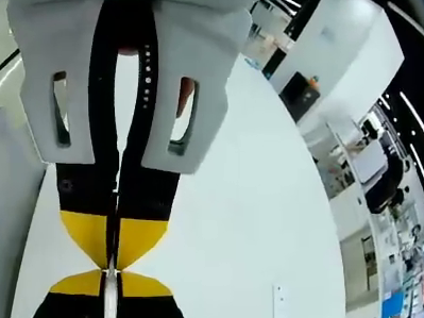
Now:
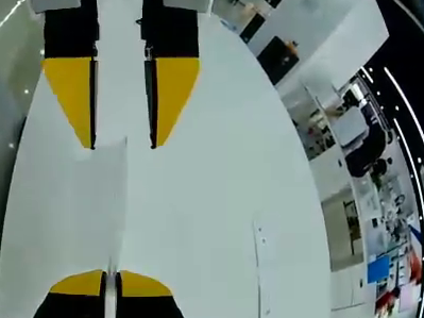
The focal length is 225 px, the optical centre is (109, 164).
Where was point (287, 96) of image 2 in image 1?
[308, 134]
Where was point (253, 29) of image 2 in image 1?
[275, 64]
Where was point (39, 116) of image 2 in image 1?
hidden
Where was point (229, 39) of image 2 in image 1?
[253, 79]
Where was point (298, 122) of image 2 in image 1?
[318, 159]
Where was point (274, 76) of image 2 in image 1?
[296, 112]
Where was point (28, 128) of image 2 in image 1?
[47, 180]
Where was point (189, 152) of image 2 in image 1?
[214, 210]
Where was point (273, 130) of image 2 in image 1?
[297, 176]
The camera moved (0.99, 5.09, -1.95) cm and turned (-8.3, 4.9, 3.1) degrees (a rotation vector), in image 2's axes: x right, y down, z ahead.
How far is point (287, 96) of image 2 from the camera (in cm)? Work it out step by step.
Same point in image 1: (308, 134)
Lens distortion: too large to triangulate
Estimated depth ~ 193.3 cm
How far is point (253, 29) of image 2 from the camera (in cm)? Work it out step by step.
Same point in image 1: (275, 64)
Lens distortion: too large to triangulate
Estimated depth ~ 233.6 cm
